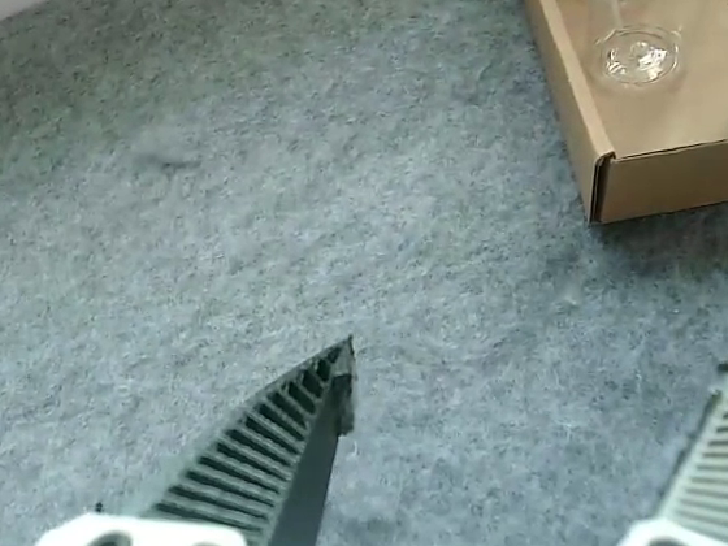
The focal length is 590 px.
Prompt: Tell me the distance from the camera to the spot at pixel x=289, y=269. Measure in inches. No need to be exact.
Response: 10 in

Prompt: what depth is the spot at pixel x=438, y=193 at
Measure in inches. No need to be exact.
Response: 9 in

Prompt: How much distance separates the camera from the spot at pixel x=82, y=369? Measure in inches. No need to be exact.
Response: 10 in

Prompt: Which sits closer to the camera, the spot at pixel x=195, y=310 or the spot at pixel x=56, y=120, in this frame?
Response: the spot at pixel x=195, y=310

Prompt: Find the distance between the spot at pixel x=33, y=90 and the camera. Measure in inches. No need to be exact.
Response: 14 in

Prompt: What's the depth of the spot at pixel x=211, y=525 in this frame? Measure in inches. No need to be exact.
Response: 3 in

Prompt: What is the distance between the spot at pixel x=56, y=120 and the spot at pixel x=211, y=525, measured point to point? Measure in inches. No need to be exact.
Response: 12 in

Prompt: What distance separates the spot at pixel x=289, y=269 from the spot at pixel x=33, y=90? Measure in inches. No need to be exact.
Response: 9 in

